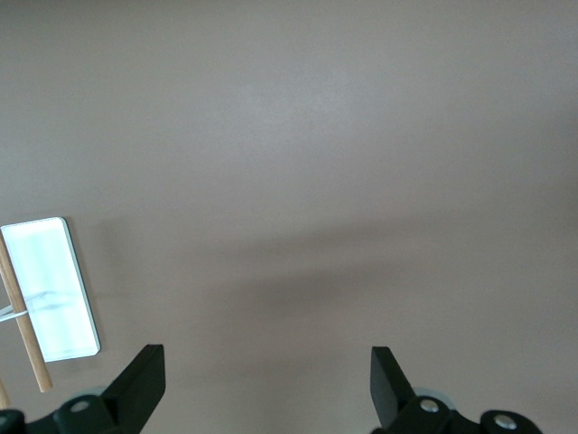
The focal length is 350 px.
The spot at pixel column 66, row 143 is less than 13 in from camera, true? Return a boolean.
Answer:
false
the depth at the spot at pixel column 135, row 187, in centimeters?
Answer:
54.9 cm
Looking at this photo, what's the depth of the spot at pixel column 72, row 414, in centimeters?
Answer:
10.0 cm
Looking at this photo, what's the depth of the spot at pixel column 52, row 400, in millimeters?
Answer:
635 mm
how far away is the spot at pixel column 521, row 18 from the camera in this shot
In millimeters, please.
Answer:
480 mm
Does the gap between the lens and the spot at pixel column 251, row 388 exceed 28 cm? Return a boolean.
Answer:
true
